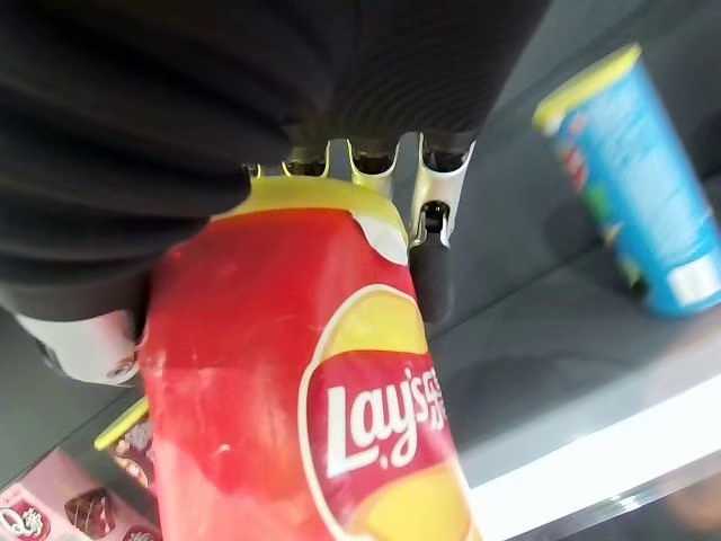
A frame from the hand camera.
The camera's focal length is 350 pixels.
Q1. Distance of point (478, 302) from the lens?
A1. 49.1 cm

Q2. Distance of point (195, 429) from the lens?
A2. 6.5 cm

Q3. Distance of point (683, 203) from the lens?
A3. 26.5 cm

